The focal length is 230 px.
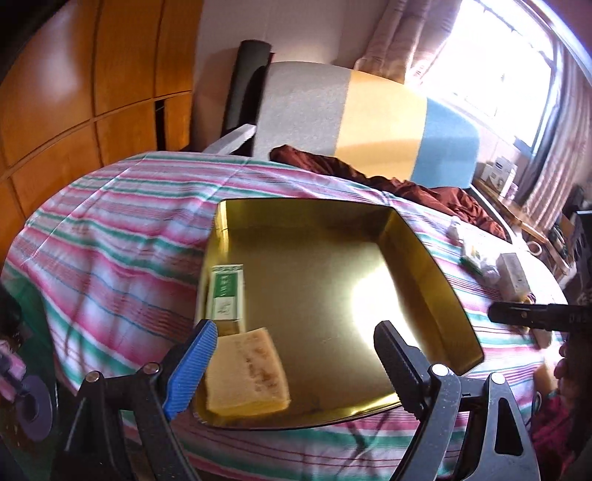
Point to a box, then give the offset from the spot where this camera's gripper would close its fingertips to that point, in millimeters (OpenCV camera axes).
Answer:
(226,292), offset (-66, -2, 82)

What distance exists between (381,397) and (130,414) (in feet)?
0.794

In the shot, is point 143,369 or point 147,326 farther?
point 147,326

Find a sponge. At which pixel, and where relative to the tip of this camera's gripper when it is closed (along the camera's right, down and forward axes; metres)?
(248, 374), offset (-0.035, 0.053, 0.025)

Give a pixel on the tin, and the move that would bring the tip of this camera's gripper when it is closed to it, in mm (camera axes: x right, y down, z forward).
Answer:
(425, 277), offset (181, -9, 145)

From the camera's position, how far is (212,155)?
1.751 feet

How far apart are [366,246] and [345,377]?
0.209m

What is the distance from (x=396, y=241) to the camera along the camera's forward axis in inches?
13.29

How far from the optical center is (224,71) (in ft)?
2.938

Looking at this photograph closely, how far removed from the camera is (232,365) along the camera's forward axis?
16.0 cm

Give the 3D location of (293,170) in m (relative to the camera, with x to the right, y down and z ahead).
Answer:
(-0.001, -0.205, 0.500)

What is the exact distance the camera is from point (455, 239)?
1.382 feet

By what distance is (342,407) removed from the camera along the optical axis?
17.4 cm

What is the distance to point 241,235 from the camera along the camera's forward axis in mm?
324

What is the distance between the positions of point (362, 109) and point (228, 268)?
96.1 centimetres

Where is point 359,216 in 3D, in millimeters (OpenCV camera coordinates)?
(105, -69, 353)

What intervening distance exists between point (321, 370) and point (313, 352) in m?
0.021

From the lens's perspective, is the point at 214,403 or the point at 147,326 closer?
the point at 214,403

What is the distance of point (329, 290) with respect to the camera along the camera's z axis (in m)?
0.274

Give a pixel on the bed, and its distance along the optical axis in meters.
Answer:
(111,241), 0.279 meters

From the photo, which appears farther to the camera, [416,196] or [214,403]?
[416,196]
